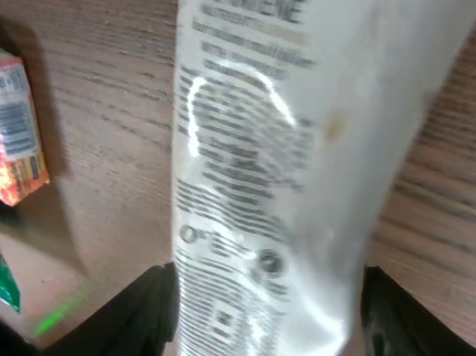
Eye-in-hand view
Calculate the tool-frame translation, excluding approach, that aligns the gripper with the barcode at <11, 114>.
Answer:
The gripper should go 0.113m to the left and 0.022m up.
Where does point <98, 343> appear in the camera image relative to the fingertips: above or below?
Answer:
Point <98, 343> appears below the fingertips in the camera image.
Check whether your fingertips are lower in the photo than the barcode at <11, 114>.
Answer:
Yes.
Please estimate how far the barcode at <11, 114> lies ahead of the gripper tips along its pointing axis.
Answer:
Looks like 0.082m.
